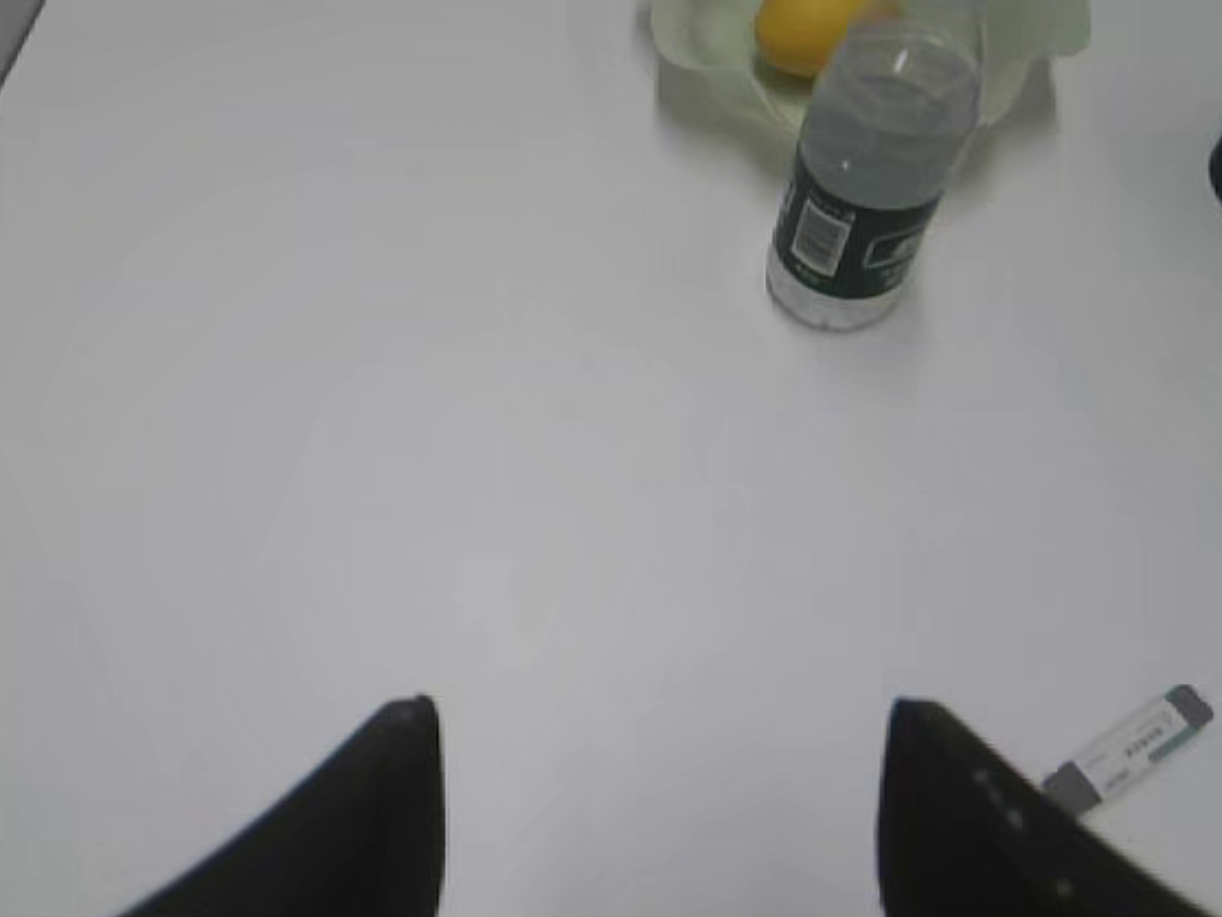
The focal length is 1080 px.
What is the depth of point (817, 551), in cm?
40.9
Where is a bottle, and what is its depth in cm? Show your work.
Pixel: (891, 115)
Endpoints: (803, 121), (945, 186)
Size in pixels = √((945 - 803)² + (186 - 121)²) = 156 px
Real size ≈ 5.6 cm
Distance from the camera = focal length × real size / size in pixels = 1080 × 5.6 / 156 = 38.8 cm
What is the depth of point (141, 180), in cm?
47.5
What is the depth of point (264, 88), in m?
0.505
